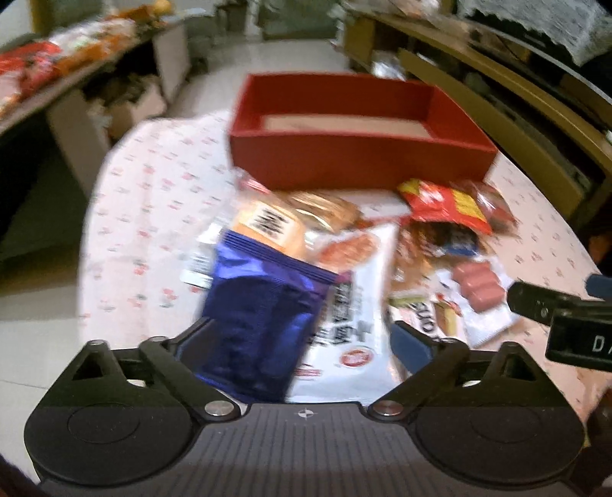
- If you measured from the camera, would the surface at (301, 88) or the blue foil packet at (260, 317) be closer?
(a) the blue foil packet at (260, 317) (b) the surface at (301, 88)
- a
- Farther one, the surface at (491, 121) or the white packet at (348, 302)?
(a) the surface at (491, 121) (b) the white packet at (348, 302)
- a
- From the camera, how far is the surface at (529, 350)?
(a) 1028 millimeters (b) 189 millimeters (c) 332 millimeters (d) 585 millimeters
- b
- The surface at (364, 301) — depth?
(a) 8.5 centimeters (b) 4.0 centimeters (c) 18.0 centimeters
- c
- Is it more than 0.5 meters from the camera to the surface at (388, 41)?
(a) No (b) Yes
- b
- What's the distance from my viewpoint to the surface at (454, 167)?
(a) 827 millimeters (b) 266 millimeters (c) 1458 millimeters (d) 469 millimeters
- b
